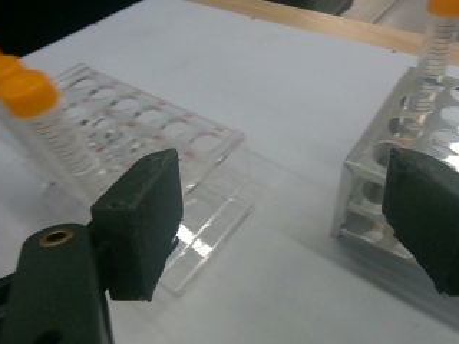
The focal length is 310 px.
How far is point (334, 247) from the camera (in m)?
0.205
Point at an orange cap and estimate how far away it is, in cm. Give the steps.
Position in the image: (25, 91)
Edges: (10, 76), (46, 111)
Apparent size = sqrt((46 - 10)^2 + (111 - 76)^2) = 50 px
Physical size ≈ 2.2 cm
Distance = focal length * physical size / apparent size = 310 * 2.2 / 50 = 13.6 cm
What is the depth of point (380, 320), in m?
0.174
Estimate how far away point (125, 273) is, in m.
0.072
